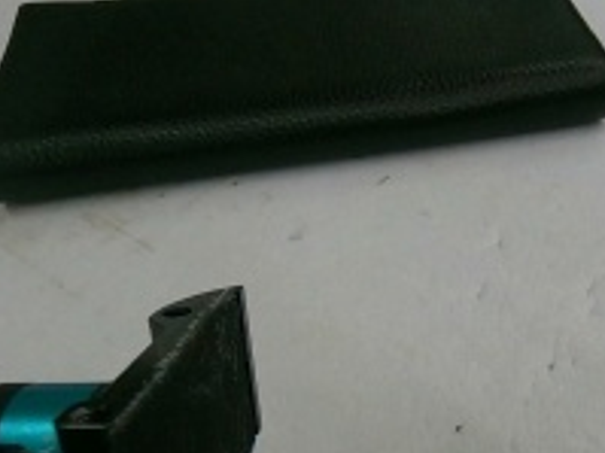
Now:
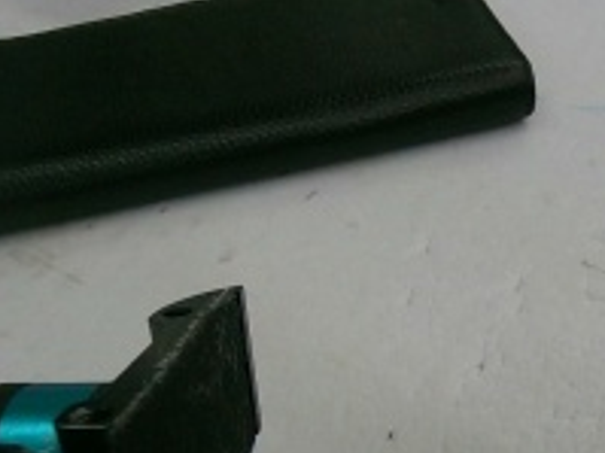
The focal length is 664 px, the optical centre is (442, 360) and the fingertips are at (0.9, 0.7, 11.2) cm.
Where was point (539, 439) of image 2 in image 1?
out of view
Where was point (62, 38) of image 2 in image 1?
[144, 3]
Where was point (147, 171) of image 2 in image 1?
[224, 144]
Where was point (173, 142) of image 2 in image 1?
[252, 116]
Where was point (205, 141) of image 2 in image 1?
[284, 118]
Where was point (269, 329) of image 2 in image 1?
[336, 313]
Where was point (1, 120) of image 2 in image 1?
[83, 81]
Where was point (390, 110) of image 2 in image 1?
[470, 101]
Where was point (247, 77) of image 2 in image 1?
[328, 56]
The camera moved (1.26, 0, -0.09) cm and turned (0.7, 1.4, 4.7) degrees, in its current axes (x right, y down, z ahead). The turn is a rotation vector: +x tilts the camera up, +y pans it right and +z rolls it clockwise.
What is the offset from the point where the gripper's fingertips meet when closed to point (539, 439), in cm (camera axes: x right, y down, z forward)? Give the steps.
In image 1: out of view, so can't triangulate
Depth by eye ≈ 14.4 cm
Right of the camera = (x - centre x) * depth / focal length = (539 - 442) * 14.4 / 664 = 2.1 cm
Down from the camera = (y - centre y) * depth / focal length = (439 - 360) * 14.4 / 664 = 1.7 cm
From the fingertips = (right, down, depth) - fingertips = (2.1, 1.7, 14.4) - (0.9, 0.7, 11.2) = (1.2, 1.0, 3.2) cm
Between the fingers? no
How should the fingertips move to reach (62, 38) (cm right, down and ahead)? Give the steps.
In image 1: (144, 3)
Lens distortion: small
Corrected for the turn = (144, 3) rotated by (-0.7, -1.4, -4.7) degrees = (98, 36)
Disparity in x = 98 - 62 = 36 px
Pixels from centre = 98 - 442 = -344 px
Depth = (focal length * move right - pixels from centre * move ahead) / disparity = (664 * 1.26 - (-344) * (-0.09)) / 36 = (836.64 - 30.96) / 36 = 805.68 / 36 = 22.4 cm
Right of the camera ≈ -13.0 cm
Down from the camera ≈ -11.0 cm
From the fingertips = (right, down, depth) - fingertips = (-13.0, -11.0, 22.4) - (0.9, 0.7, 11.2) = (-13.9, -11.7, 11.2) cm
Between the fingers? no
